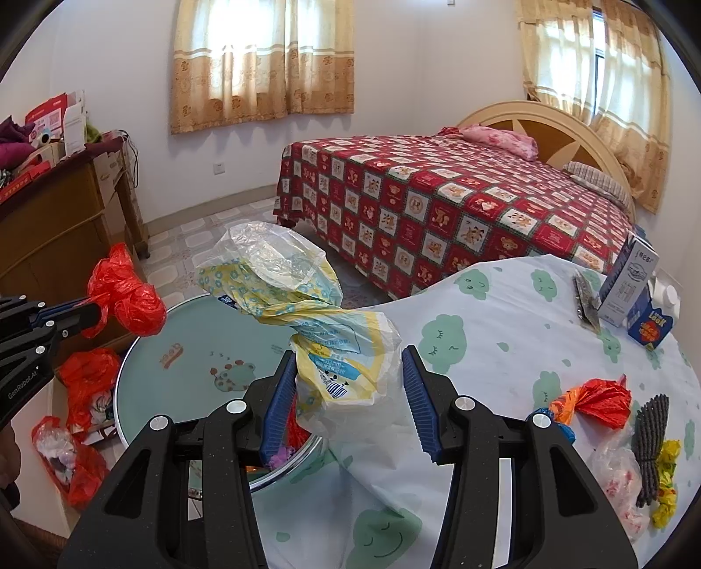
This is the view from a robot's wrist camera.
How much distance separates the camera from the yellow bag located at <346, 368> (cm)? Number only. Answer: 11.7
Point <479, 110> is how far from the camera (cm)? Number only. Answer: 200.6
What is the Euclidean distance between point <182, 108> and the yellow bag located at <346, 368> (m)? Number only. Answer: 2.025
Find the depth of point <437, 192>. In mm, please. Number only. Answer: 672
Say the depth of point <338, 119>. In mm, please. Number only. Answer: 2129
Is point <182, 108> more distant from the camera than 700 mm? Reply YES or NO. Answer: YES
